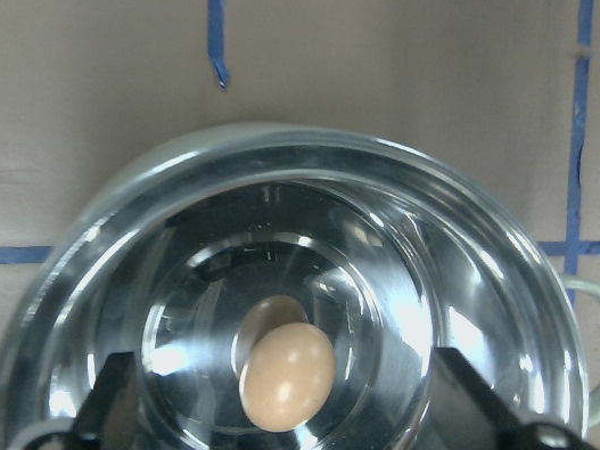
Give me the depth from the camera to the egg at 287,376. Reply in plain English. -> From the lens, the egg at 287,376 is about 261 mm away.
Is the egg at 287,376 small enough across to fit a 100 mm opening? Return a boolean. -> True
